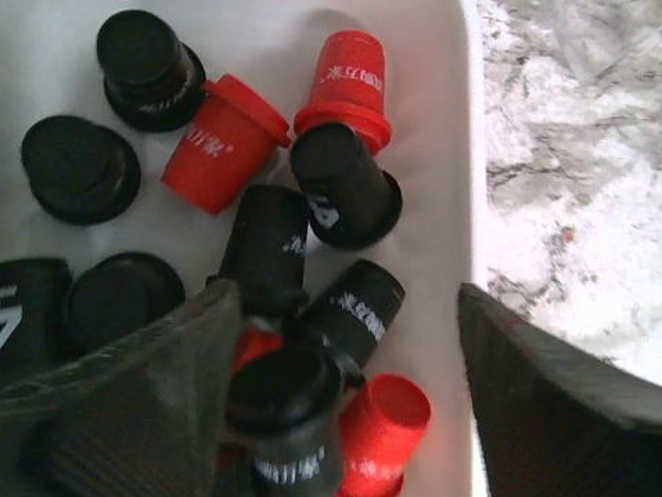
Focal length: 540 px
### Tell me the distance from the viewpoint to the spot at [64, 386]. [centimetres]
8.0 centimetres

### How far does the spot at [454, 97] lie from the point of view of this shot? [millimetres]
172 millimetres

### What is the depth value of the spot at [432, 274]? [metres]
0.190 metres

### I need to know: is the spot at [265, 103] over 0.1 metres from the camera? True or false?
true

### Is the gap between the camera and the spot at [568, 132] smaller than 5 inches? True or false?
false

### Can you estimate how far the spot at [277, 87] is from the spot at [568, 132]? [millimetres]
136 millimetres

